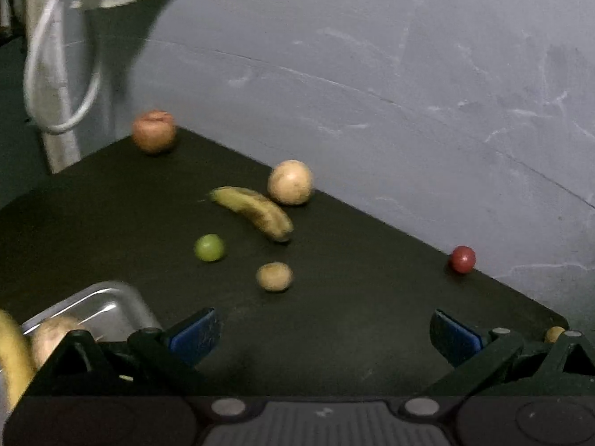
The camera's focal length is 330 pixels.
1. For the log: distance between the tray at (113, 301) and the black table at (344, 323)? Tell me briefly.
roughly 21.1 cm
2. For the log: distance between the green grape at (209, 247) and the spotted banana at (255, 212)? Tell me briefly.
roughly 6.5 cm
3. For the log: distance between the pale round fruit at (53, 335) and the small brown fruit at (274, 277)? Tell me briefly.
roughly 19.2 cm
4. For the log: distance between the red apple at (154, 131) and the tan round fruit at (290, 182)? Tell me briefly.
roughly 21.0 cm
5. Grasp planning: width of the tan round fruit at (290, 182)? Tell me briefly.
Something like 5.2 cm.
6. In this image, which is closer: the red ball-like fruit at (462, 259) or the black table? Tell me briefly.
the black table
